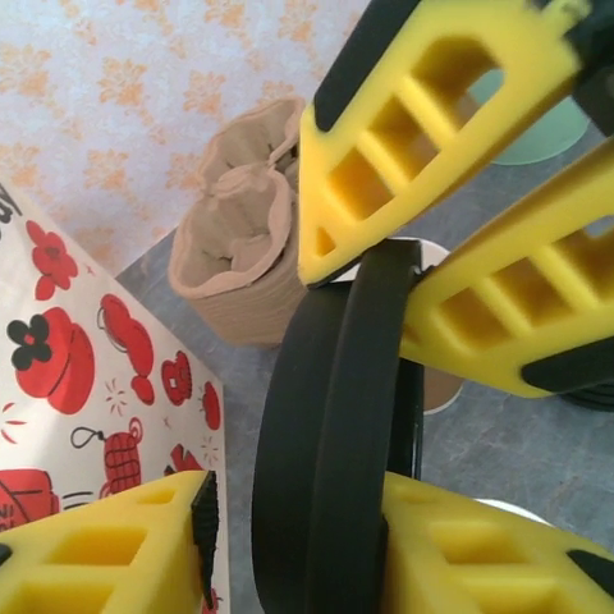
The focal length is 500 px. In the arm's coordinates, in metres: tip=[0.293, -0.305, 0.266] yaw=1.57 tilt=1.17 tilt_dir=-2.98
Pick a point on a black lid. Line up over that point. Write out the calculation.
Black lid: pixel (337, 422)
Spot straight below the gripper: (285, 494)
Offset right in the picture ≈ 0.019 m
Offset up in the picture ≈ -0.003 m
Picture right, in the arm's axes = (cos(yaw), sin(yaw)) = (cos(1.57), sin(1.57)) = (0.001, 1.000)
Picture up, in the arm's axes = (-sin(yaw), cos(yaw)) = (-1.000, 0.001)
Move = offset right · picture right + offset up · picture up = 0.019 · (0.001, 1.000) + (-0.003) · (-1.000, 0.001) = (0.003, 0.019) m
Target = tip + move = (0.293, -0.305) + (0.003, 0.019) = (0.296, -0.286) m
Distance to move = √(0.003² + 0.019²) = 0.019 m
Already lined up (within 0.02 m)? 0.019 < 0.02, so yes
